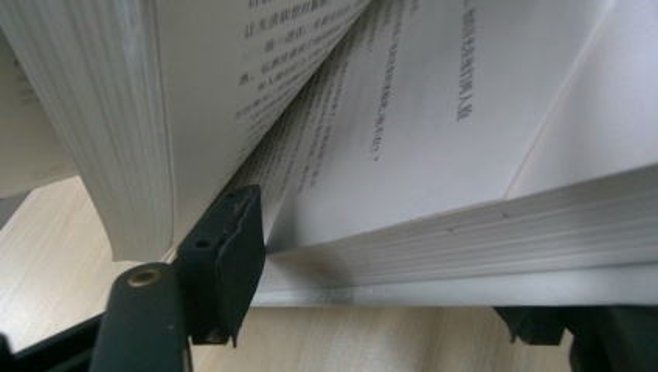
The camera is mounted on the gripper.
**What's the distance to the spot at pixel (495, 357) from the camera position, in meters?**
0.120 m, roughly.

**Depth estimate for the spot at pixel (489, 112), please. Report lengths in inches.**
2.3 in or so.

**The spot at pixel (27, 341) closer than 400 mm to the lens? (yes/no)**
Yes

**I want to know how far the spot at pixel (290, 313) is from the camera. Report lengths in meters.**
Somewhere near 0.162 m.

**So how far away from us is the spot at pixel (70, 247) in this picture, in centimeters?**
26.8 cm.

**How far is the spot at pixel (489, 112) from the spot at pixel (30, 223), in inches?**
Somewhere around 16.0 in.

